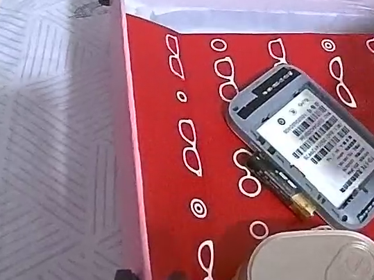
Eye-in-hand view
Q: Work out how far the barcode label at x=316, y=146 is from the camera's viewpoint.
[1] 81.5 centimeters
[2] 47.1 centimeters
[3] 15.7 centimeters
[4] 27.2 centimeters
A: 4
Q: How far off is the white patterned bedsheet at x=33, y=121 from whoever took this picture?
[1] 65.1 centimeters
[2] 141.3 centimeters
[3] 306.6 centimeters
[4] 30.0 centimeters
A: 4
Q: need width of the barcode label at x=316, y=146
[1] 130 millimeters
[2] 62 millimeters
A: 2
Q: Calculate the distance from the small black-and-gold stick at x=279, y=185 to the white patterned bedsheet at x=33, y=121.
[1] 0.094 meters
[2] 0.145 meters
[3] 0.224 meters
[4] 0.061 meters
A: 2
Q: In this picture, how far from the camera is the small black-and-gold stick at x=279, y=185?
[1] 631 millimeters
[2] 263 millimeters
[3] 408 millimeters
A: 2
